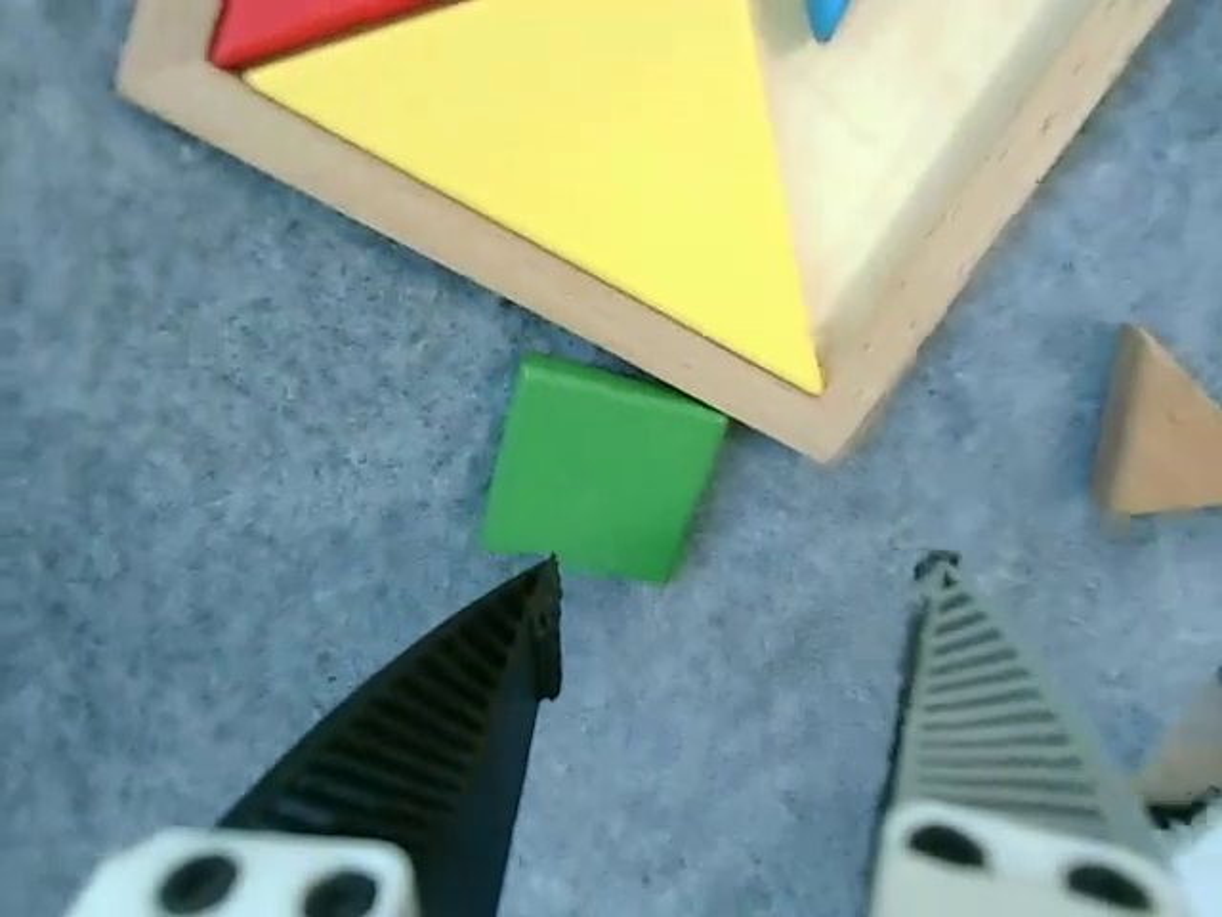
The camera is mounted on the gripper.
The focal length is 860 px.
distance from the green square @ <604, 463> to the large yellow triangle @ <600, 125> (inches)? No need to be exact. 2 in
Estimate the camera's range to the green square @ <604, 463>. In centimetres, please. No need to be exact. 14 cm
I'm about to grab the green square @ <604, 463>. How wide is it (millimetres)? 34 mm
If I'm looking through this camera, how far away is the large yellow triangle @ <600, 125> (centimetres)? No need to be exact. 12 cm
